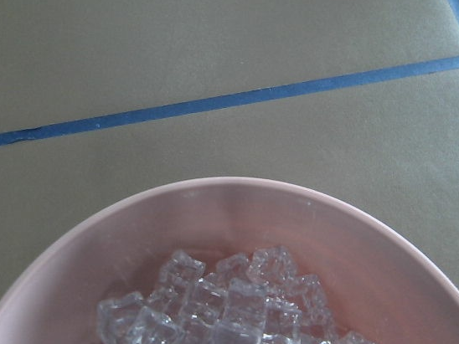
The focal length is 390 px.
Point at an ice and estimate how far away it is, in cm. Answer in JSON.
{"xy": [116, 313], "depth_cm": 19.9}
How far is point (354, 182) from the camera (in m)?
0.26
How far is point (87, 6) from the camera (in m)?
0.32
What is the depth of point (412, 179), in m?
0.26
